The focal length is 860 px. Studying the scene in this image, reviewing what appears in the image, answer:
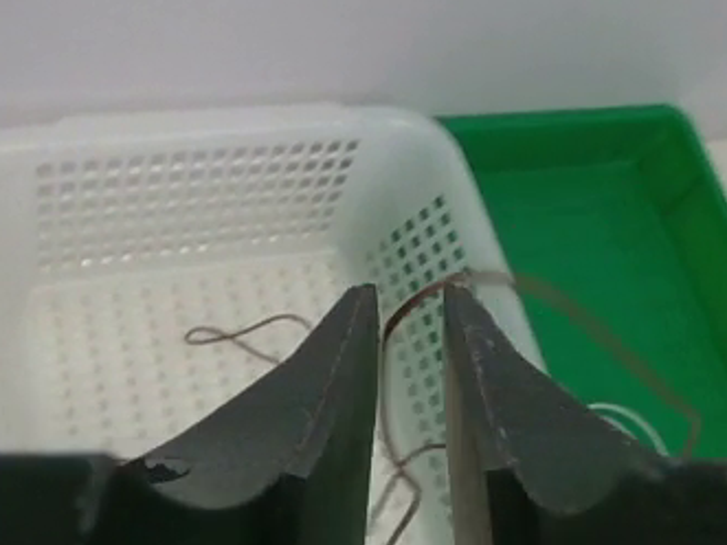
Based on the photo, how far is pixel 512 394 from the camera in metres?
0.095

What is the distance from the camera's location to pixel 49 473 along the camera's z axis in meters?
0.033

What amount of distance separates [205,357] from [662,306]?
33.3 cm

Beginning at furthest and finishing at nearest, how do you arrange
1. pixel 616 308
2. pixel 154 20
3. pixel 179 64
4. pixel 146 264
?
pixel 616 308, pixel 146 264, pixel 179 64, pixel 154 20

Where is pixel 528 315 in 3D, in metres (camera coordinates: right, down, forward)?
(0.106, 0.029, 0.575)

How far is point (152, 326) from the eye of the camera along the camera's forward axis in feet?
1.581

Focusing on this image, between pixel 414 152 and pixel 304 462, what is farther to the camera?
pixel 414 152

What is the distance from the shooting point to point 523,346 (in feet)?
1.429

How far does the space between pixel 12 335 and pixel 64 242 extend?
53 millimetres

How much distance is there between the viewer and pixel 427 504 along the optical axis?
1.598 ft

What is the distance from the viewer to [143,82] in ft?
1.367

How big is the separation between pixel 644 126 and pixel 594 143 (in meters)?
0.041

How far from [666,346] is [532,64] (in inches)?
9.02

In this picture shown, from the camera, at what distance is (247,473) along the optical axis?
7.3 cm

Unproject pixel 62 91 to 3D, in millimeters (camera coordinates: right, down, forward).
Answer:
(-145, -85, 404)

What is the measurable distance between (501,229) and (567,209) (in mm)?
63

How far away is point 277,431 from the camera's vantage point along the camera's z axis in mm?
85

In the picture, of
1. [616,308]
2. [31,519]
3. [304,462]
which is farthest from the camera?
[616,308]

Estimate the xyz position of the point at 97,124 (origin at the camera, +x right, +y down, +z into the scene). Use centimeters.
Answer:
(-13.1, -7.1, 41.4)

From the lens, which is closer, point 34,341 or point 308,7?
point 308,7

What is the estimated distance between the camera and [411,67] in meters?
0.477

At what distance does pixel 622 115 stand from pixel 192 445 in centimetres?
56.9
